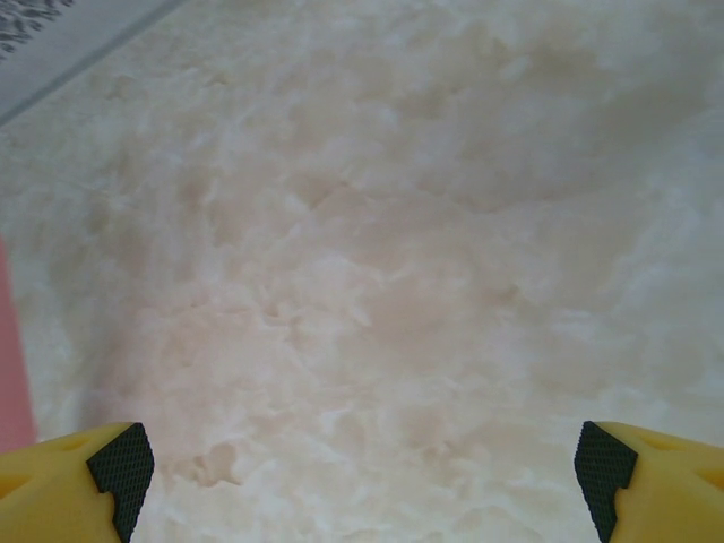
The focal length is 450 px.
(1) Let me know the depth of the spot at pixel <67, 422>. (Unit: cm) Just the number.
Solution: 38.9
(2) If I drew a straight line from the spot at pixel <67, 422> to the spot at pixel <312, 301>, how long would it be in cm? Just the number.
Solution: 27.5
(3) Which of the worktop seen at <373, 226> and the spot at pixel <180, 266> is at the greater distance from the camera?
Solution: spot at pixel <180, 266>
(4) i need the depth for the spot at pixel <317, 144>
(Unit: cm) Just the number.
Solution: 31.3
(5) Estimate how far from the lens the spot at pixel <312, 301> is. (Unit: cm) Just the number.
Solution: 28.7
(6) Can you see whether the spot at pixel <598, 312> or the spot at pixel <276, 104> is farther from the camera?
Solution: spot at pixel <276, 104>
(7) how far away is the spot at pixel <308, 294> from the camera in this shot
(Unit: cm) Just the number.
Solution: 29.0
